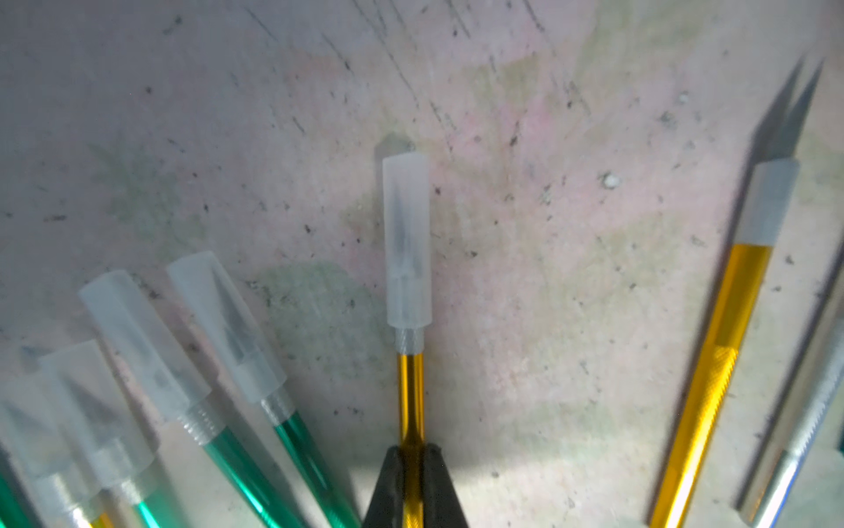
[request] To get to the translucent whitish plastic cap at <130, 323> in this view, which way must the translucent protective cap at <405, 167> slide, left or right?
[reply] Left
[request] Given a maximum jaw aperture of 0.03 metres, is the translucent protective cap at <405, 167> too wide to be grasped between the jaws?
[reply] No
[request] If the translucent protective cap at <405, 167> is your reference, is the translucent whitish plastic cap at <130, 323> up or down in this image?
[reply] Down
